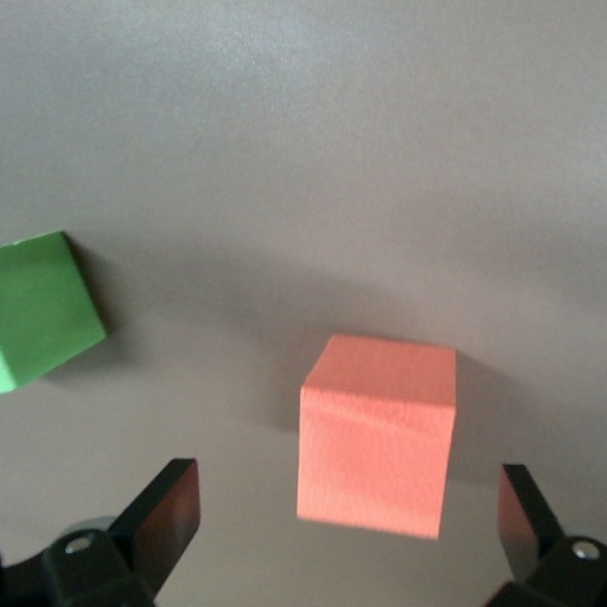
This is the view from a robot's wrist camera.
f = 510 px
distance from camera to the green cube at (21,315), in inches? A rough figure will do.
9
What distance is the loose orange matte cube at (378,437) from the camera at, in inches? A rough figure will do.
8
For alignment with the green cube at (21,315), how much vertical motion in the tool frame does the gripper need, in inches? A rough figure will do.
up by 2
Which side would I find the green cube at (21,315) on relative to my fingers, left or right?
left
